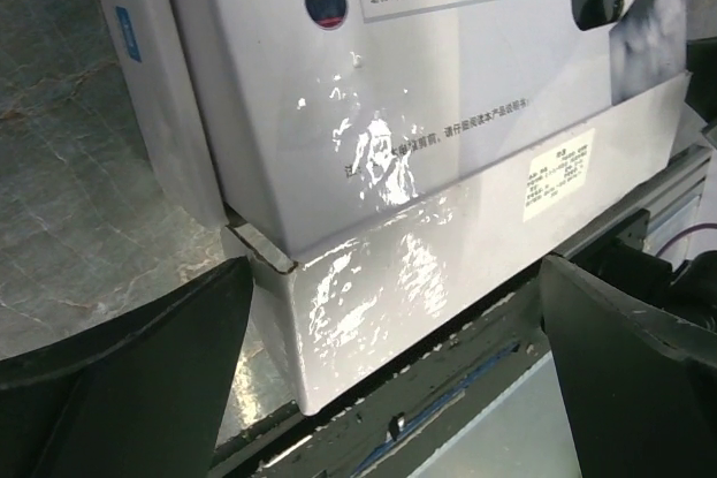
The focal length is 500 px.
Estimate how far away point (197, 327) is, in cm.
10.6
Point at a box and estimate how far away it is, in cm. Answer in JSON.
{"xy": [388, 51], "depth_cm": 14.5}
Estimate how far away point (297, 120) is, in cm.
13.1
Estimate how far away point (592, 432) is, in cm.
10.8
